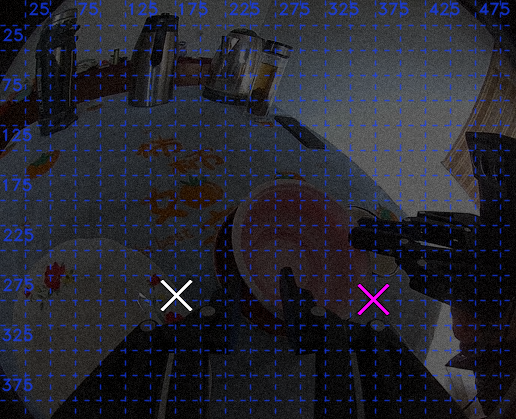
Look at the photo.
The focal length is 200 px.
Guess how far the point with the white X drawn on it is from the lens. About 11.7 centimetres
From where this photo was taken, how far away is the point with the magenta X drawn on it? About 21.1 centimetres
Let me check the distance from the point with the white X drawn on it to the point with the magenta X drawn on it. About 22.7 centimetres
